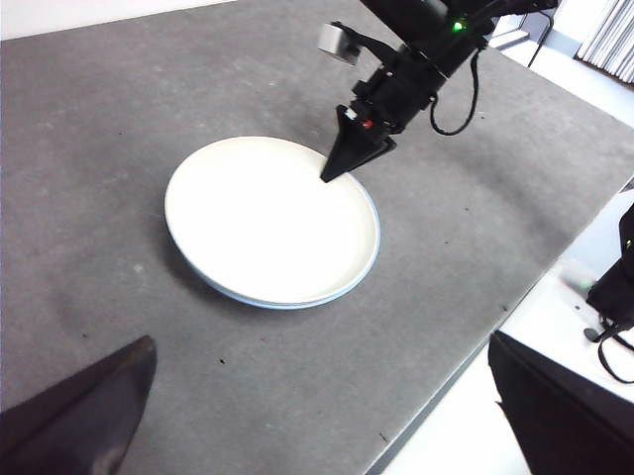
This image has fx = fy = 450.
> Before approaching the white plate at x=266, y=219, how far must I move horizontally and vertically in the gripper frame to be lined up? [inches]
2.5 inches to the left, then 3.2 inches down.
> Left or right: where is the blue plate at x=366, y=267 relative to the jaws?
Right.
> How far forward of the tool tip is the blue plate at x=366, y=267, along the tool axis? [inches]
12.6 inches.
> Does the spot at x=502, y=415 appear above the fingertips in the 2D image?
No.
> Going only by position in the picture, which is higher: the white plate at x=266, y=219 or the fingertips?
The white plate at x=266, y=219.
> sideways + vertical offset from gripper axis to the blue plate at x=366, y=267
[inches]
1.6 inches to the right, then 4.7 inches down.
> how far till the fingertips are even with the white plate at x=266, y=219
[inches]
14.3 inches.
